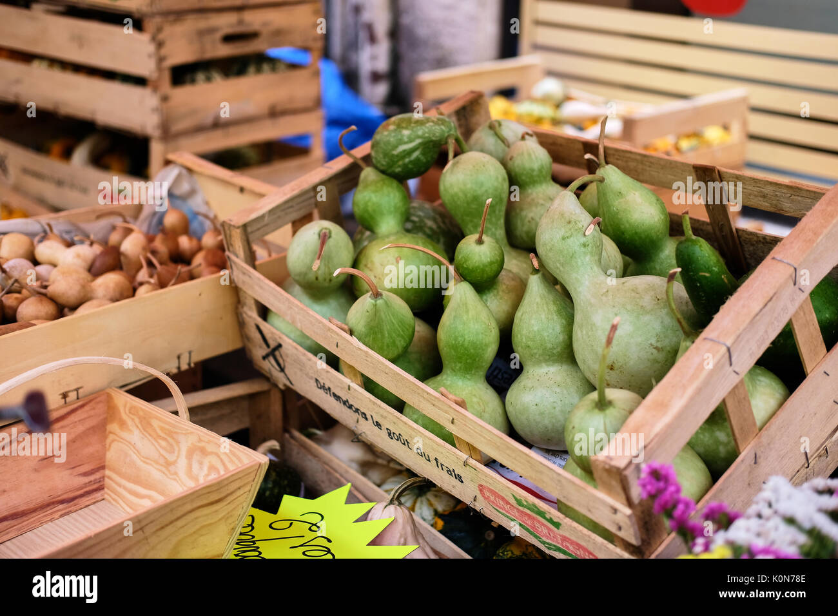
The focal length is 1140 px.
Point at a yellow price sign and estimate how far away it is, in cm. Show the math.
Pixel: (314, 530)
Endpoints: (239, 532), (416, 546)
Size in pixels = sqrt((416 - 239)^2 + (546 - 532)^2) = 178 px
Physical size: about 16.2 cm
Depth = focal length * physical size / size in pixels = 1140 * 16.2 / 178 = 103.8 cm
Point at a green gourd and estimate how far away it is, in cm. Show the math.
Pixel: (609, 301)
Endpoints: (550, 206), (658, 381)
Size in pixels = sqrt((658 - 550)^2 + (381 - 206)^2) = 206 px
Physical size: about 17.6 cm
Depth = focal length * physical size / size in pixels = 1140 * 17.6 / 206 = 97.4 cm
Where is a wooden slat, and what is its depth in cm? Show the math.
Pixel: (426, 401)
Endpoints: (231, 264), (633, 535)
Size in pixels = sqrt((633 - 231)^2 + (535 - 264)^2) = 485 px
Physical size: about 41.4 cm
Depth = focal length * physical size / size in pixels = 1140 * 41.4 / 485 = 97.3 cm
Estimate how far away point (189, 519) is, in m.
0.909
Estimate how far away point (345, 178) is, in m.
1.254
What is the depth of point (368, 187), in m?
1.183
